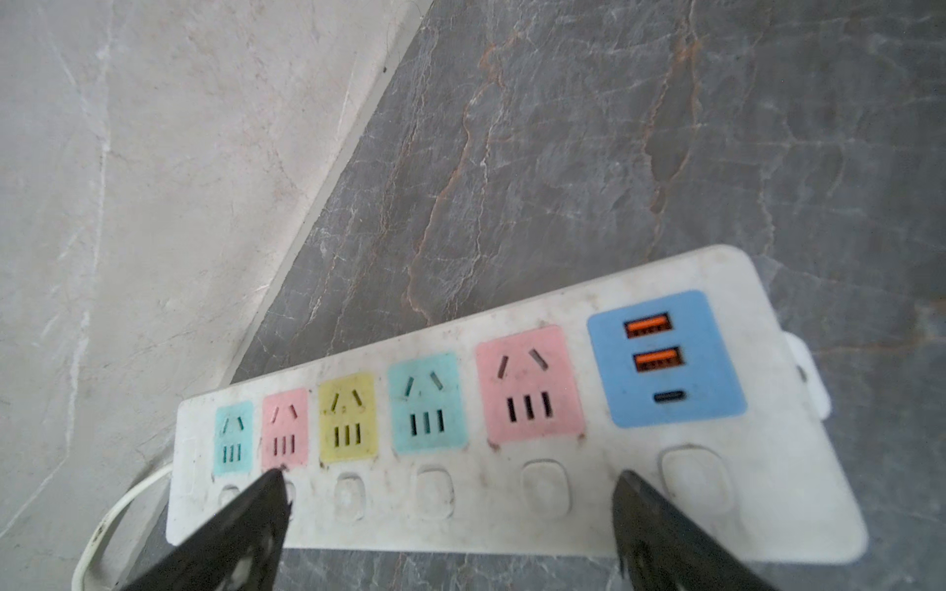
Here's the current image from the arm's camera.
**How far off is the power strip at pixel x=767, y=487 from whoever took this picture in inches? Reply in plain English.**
Along the camera's viewing axis, the power strip at pixel x=767, y=487 is 3.1 inches out.

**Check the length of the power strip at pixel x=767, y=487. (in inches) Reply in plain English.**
The real-world length of the power strip at pixel x=767, y=487 comes to approximately 9.3 inches.

